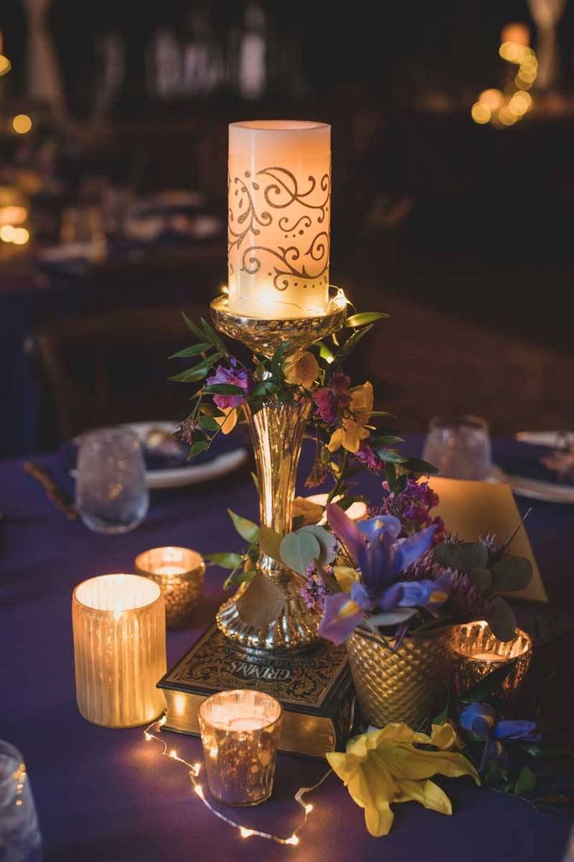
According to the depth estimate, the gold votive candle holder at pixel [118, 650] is 1.2 m from the camera.
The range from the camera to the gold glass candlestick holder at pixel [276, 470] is 1.3 m.
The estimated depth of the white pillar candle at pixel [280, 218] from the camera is 1.2 m.
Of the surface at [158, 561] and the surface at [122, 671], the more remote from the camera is the surface at [158, 561].
